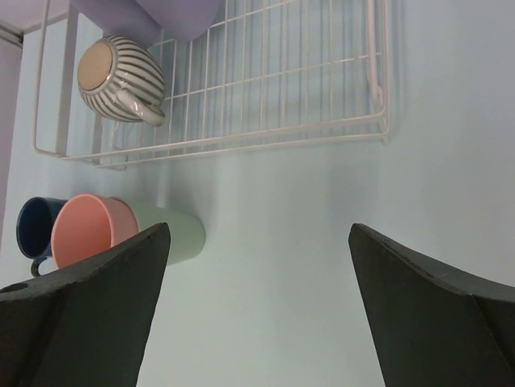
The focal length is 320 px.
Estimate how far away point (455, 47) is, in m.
0.31
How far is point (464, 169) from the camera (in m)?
0.30
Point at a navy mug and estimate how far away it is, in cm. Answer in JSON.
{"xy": [33, 226], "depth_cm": 47.7}
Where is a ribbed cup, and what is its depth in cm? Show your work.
Pixel: (121, 68)
Opposite edges: (77, 80), (164, 80)
Apparent size = 164 - 77 = 87 px
True size: about 10.0 cm
Depth = focal length * true size / apparent size = 320 * 10.0 / 87 = 36.8 cm
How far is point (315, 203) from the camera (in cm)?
35.7
